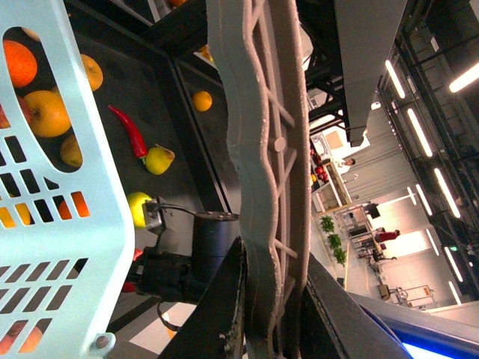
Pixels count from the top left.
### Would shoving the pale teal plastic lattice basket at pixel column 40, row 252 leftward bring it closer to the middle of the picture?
No

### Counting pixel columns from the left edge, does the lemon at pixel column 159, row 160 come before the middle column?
Yes

